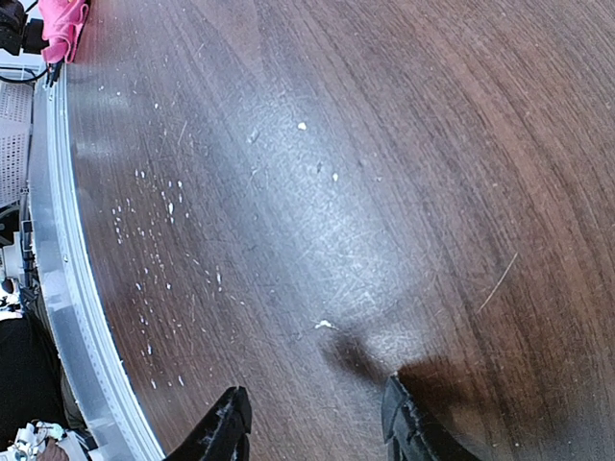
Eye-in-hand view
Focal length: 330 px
Relative to the camera, the surface at (206, 337) sits at a depth of 6.0 inches.
Of the pair the surface at (320, 235) and the surface at (164, 75), the one farther out is the surface at (164, 75).
In this image, the depth of the surface at (396, 236) is roughly 3.5 inches.
distance from the surface at (596, 239) to the surface at (320, 235) is roughly 3.2 inches
The surface at (596, 239) sits 2.3 inches from the camera.
The distance between the camera and the surface at (352, 234) comes out to 3.9 inches.
The surface at (396, 236) and the surface at (206, 337) are 4.4 inches apart.
The distance of the surface at (352, 234) from the surface at (164, 75) is about 5.6 inches.
